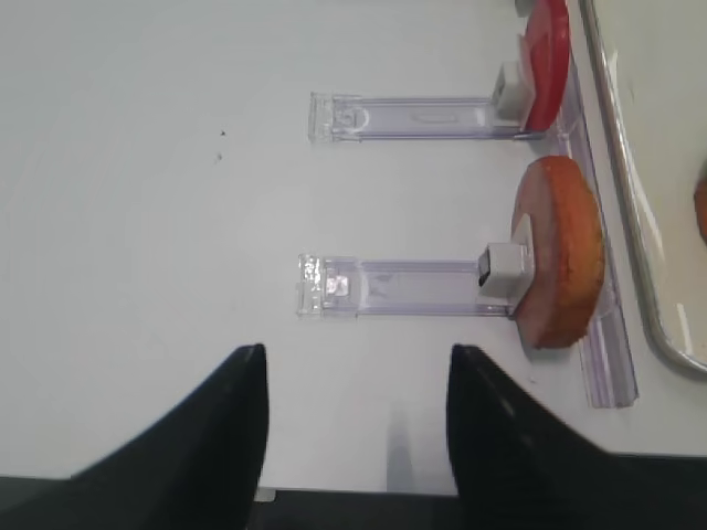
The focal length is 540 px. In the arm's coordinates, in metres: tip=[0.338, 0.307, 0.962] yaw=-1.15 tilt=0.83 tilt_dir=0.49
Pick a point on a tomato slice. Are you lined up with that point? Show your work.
Tomato slice: at (547, 62)
Spot straight below the gripper: (381, 448)
Error right in the image ≈ 0.103 m
Error up in the image ≈ 0.204 m
Image right, in the arm's axes = (cos(yaw), sin(yaw)) = (cos(-1.15), sin(-1.15)) = (0.408, -0.913)
Image up, in the arm's axes = (-sin(yaw), cos(yaw)) = (0.913, 0.408)
Move = error right × image right + error up × image up = 0.103 × (0.408, -0.913) + 0.204 × (0.913, 0.408) = (0.228, -0.011) m
Target = tip + move = (0.338, 0.307) + (0.228, -0.011) = (0.566, 0.296) m
Distance to move = √(0.228² + (-0.011)²) = 0.228 m
Lined up (within 0.02 m)? 0.228 ≥ 0.02, so no
